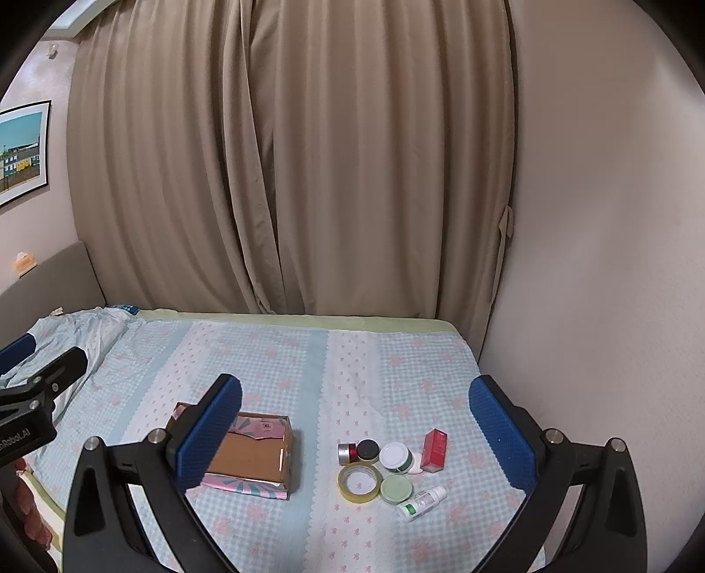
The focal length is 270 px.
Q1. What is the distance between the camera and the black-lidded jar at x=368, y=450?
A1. 54.7 cm

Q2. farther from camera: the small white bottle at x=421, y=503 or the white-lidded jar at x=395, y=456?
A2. the white-lidded jar

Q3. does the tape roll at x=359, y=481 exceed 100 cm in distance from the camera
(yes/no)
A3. no

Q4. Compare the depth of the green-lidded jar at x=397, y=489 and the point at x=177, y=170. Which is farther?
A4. the point at x=177, y=170

